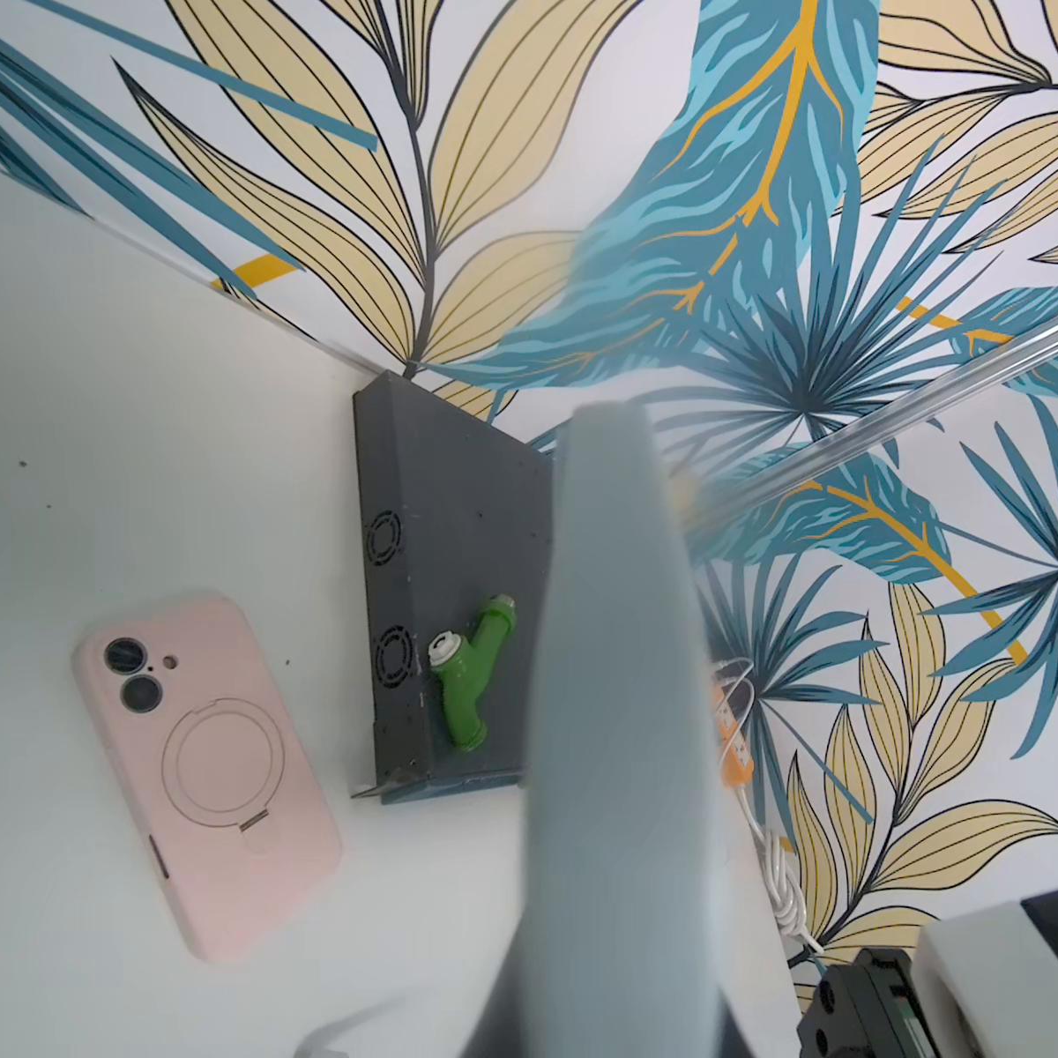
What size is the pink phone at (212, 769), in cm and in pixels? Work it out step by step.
Actual size ≈ 15.1 cm
Edges: (150, 616), (277, 926)
Size in the image = √((277 − 150)² + (926 − 616)²) = 335 px
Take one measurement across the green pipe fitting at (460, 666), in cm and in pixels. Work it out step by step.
Actual size ≈ 4.1 cm
Edges: (428, 658), (491, 674)
Size in the image = √((491 − 428)² + (674 − 658)²) = 65 px
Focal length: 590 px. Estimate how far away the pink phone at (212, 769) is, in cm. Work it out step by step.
Depth = focal length × actual size / size in the image = 590 × 15.1 / 335 = 26.6 cm
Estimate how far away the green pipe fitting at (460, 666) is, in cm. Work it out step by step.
Depth = focal length × actual size / size in the image = 590 × 4.1 / 65 = 37.2 cm
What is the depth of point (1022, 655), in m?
0.694
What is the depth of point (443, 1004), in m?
0.341
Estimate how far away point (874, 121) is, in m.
0.457
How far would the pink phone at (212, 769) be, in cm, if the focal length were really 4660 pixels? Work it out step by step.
Depth = focal length × actual size / size in the image = 4660 × 15.1 / 335 = 210.0 cm
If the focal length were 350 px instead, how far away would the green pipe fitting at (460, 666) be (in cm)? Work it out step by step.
Depth = focal length × actual size / size in the image = 350 × 4.1 / 65 = 22.1 cm
